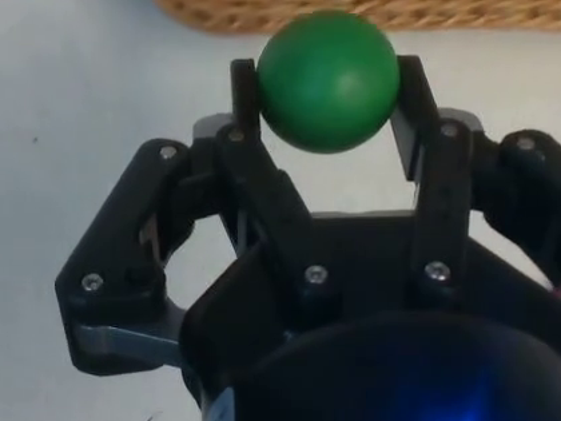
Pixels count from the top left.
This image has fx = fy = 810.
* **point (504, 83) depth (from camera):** 44.7 centimetres
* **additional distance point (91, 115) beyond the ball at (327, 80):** 23.0 centimetres
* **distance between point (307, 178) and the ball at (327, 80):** 26.8 centimetres
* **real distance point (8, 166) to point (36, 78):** 5.6 centimetres
